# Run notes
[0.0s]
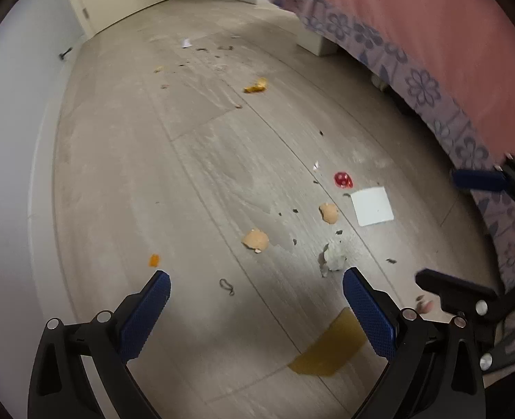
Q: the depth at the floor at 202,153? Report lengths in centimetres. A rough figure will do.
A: 35 centimeters
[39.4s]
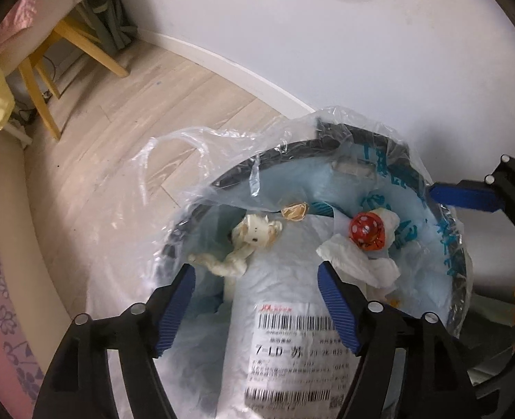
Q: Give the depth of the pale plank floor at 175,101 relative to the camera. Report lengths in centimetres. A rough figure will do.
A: 52 centimeters
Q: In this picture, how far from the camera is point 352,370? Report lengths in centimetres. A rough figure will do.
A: 10 centimeters
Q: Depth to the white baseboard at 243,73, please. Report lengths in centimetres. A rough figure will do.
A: 47 centimeters
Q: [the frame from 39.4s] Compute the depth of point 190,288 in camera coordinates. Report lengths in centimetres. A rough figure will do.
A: 10 centimeters
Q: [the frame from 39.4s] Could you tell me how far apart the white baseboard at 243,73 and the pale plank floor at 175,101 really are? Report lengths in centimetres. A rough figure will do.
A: 21 centimeters
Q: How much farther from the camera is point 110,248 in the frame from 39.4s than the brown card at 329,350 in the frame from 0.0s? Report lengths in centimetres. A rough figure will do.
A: 20 centimeters
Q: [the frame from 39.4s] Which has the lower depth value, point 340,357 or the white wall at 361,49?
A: point 340,357
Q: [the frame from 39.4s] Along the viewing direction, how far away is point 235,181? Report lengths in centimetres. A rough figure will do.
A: 12 centimeters
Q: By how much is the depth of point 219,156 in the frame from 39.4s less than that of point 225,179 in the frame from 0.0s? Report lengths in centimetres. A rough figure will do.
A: 14 centimeters
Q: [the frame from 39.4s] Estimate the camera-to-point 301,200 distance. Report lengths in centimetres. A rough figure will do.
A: 17 centimeters
